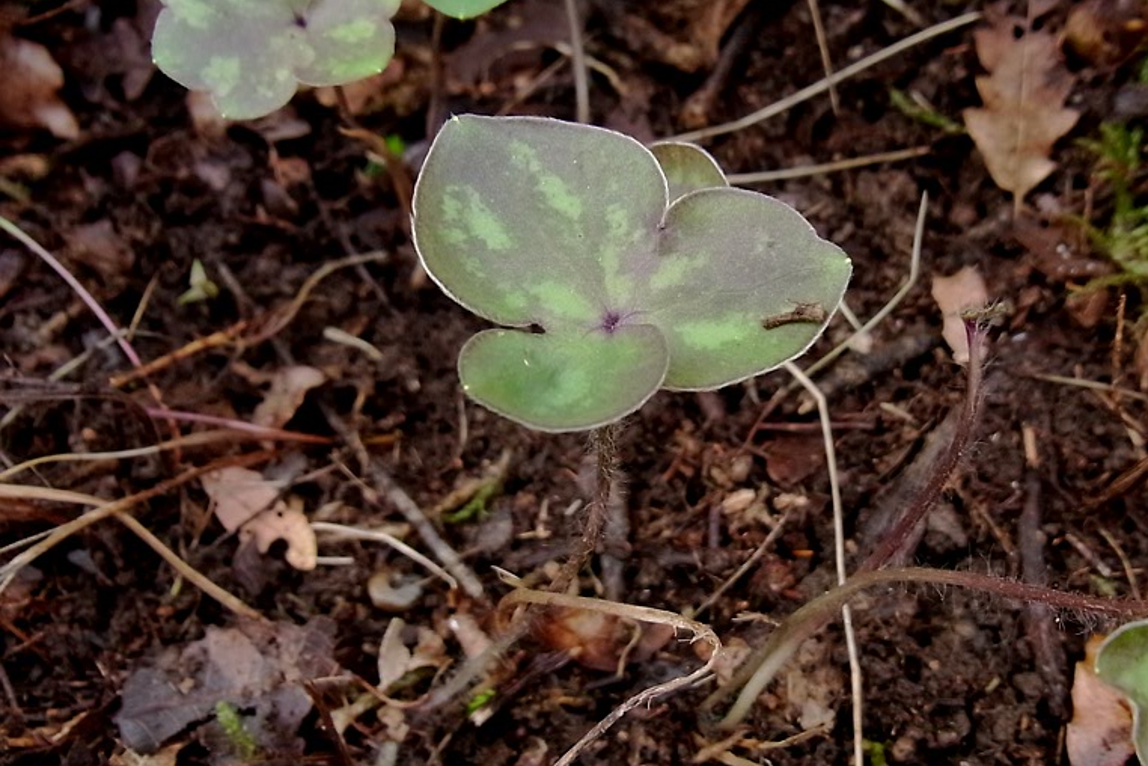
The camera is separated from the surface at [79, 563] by 0.203 m.
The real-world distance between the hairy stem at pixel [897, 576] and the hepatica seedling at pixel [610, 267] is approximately 0.045 m.
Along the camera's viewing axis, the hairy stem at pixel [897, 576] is 0.166 m out.
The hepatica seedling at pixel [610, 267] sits 0.169 m from the camera.
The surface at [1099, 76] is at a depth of 0.223 m.
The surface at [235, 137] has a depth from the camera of 0.234 m.
